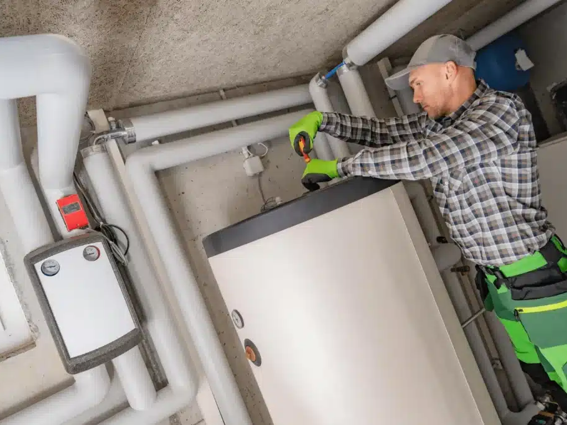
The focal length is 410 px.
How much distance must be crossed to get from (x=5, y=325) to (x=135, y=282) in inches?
16.6

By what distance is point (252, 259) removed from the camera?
1058 mm

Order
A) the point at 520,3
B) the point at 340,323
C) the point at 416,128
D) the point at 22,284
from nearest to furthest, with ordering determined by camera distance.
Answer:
the point at 340,323
the point at 22,284
the point at 416,128
the point at 520,3

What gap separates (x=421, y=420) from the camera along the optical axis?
1.08 metres

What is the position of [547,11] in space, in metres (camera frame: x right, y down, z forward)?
(1.37, -1.04, 2.14)

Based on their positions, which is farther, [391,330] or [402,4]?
[402,4]

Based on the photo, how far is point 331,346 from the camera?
3.38 ft

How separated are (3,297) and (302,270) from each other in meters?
0.98

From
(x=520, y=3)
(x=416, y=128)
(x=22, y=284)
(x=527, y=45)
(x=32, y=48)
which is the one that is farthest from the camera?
(x=527, y=45)

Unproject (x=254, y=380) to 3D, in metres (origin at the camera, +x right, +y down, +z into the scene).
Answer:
(-0.11, 0.64, 1.55)

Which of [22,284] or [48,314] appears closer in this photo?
[48,314]

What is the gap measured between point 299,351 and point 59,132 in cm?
77

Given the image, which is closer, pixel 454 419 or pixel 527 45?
pixel 454 419

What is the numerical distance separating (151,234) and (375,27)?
1060 millimetres

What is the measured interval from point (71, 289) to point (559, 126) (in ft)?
7.92

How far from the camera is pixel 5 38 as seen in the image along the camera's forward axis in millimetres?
610

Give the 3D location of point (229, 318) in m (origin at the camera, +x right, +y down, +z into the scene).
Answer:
(-0.20, 0.40, 1.54)

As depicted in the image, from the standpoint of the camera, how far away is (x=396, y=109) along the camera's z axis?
2092 millimetres

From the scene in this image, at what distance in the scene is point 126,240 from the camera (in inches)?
51.2

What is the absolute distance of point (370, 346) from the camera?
1.04 metres

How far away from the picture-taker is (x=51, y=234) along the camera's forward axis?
3.94 feet

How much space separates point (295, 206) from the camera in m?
1.02

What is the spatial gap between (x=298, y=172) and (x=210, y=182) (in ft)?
1.35
